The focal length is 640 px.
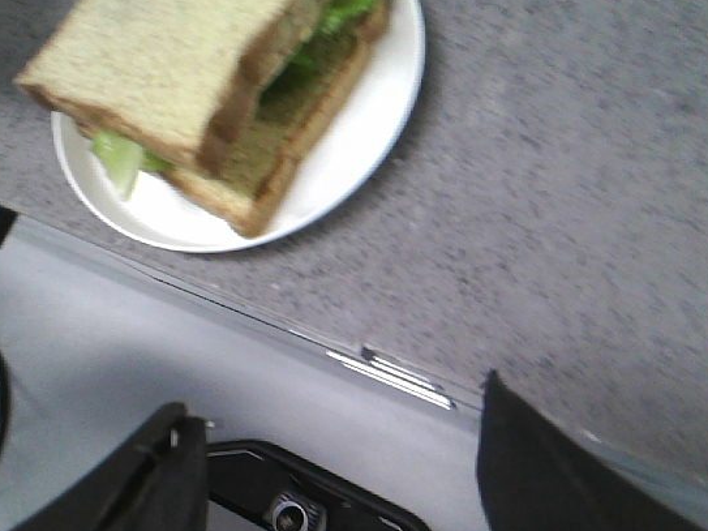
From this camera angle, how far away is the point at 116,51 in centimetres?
26.2

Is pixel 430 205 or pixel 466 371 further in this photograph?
pixel 430 205

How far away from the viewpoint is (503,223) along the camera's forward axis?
27.8cm

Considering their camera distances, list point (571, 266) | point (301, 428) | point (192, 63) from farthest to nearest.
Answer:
point (301, 428) > point (571, 266) > point (192, 63)

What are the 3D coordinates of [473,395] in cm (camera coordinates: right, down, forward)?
(4.9, 5.3, 26.5)

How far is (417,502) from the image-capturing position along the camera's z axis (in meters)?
0.889

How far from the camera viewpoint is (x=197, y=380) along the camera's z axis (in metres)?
1.117

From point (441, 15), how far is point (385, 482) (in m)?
0.731

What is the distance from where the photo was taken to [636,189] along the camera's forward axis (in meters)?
0.272

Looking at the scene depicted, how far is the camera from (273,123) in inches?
11.45

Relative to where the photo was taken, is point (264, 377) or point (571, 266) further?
point (264, 377)

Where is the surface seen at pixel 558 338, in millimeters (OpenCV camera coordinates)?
(81, 29, 261)

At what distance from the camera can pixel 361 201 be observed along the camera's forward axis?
29.4 centimetres

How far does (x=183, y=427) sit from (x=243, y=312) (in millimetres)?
202

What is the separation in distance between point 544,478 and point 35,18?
393 millimetres

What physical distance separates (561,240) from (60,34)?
9.09 inches

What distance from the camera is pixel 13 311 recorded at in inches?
48.80

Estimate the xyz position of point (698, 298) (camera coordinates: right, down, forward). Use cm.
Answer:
(13.2, 1.3, 25.5)

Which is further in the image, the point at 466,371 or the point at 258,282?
the point at 258,282

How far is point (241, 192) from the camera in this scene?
0.284 meters

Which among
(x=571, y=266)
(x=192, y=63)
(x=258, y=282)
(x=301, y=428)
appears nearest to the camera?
(x=192, y=63)

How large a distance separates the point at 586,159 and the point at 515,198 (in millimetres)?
33

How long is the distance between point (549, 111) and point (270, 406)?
2.845 feet
